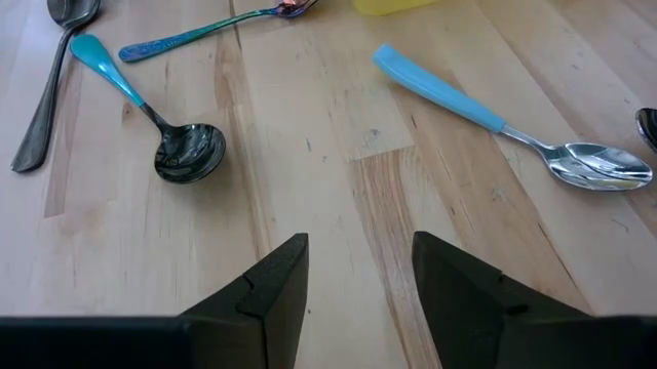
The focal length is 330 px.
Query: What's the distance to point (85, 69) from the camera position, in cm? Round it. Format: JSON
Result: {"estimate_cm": 25}
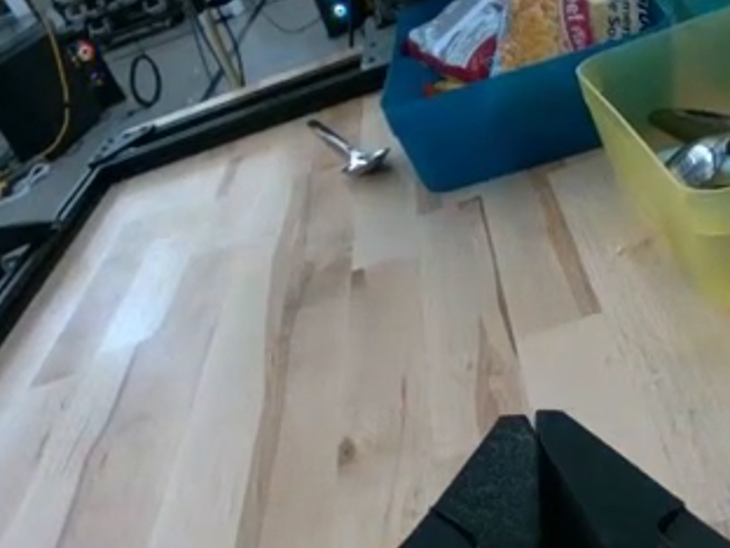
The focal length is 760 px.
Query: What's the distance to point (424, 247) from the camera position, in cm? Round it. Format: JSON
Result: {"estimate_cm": 46}
